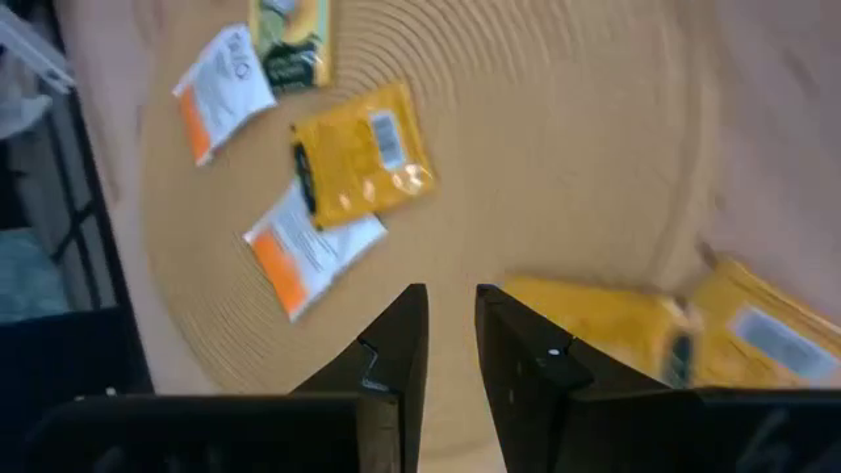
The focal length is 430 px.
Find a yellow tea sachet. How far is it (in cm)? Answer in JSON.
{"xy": [358, 146], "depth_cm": 22.7}
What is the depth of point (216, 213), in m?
0.290
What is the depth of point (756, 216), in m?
0.155
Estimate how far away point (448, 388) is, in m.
0.209
